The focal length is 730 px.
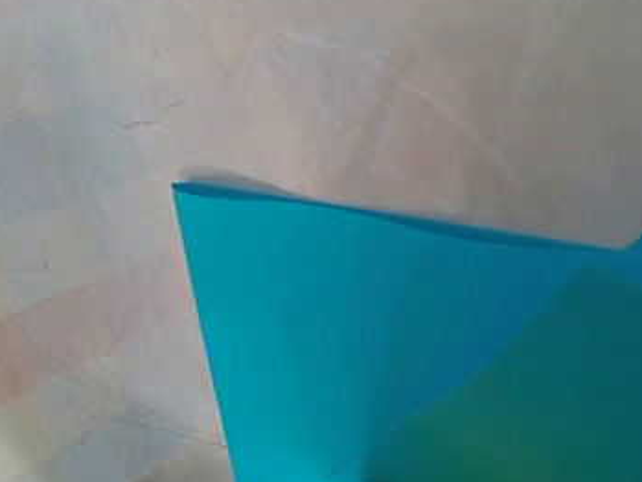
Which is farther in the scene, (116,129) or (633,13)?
(116,129)

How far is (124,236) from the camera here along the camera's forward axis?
0.116 m

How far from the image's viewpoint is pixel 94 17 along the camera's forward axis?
0.099m

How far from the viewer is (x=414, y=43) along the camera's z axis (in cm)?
6.3

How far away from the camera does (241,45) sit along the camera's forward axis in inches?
3.14

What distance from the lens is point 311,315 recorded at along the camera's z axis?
85 mm

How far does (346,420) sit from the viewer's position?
87mm

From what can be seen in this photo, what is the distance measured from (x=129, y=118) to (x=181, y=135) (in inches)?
0.46

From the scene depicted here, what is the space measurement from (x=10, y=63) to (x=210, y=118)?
0.052m

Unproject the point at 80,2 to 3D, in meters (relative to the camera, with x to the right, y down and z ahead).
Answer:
(-0.032, -0.032, 0.100)

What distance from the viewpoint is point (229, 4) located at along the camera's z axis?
7.9 centimetres

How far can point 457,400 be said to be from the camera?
7.2 cm

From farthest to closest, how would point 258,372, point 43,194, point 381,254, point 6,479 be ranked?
point 6,479 → point 43,194 → point 258,372 → point 381,254

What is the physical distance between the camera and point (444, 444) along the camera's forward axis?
7.6cm

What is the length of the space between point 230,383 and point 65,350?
0.210ft

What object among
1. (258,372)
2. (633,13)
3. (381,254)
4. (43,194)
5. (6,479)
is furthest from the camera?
(6,479)

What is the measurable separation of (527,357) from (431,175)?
0.019 meters

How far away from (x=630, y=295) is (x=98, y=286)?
98 millimetres

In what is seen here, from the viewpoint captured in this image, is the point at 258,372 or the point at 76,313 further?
the point at 76,313

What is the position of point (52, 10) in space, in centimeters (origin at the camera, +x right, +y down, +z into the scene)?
(-3.8, -3.3, 10.6)

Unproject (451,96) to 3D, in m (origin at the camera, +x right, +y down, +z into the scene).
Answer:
(0.011, -0.013, 0.063)

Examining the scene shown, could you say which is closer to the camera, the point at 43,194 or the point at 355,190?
the point at 355,190

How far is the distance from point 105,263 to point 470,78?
0.082 m
